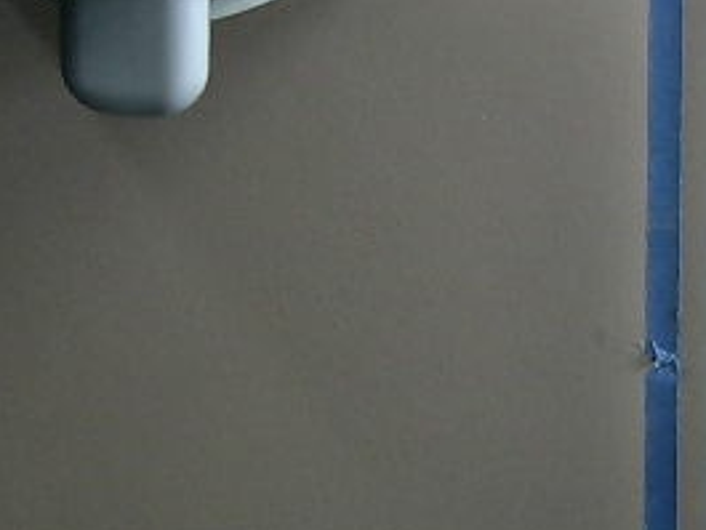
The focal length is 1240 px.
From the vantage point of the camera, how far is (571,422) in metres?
0.37

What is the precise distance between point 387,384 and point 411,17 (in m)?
0.11

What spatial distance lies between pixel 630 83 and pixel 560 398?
0.10m

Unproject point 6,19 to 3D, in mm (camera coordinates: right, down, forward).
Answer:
(-99, -71, 372)

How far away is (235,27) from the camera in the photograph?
36.3 cm

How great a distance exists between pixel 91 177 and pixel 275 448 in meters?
0.10

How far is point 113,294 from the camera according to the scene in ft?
1.25

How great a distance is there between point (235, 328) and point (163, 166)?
5.2 cm

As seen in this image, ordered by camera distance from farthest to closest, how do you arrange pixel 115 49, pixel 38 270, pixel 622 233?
pixel 38 270 → pixel 622 233 → pixel 115 49

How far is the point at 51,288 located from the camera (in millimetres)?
384

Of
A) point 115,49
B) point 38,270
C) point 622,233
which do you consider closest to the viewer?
point 115,49

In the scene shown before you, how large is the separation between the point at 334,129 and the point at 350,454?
3.82 inches

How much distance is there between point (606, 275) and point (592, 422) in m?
0.04

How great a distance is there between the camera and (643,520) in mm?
370

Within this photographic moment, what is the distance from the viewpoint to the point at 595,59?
1.149 feet

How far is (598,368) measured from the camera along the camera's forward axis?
1.197ft

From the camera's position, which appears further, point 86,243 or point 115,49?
point 86,243

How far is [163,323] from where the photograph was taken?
0.38 meters

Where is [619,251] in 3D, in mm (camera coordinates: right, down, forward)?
(78, -4, 358)

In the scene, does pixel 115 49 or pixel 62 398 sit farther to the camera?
pixel 62 398

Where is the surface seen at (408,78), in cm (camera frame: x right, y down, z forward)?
(1.6, -5.4, 35.9)

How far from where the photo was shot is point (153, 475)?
0.39 meters

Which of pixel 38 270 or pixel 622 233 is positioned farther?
pixel 38 270
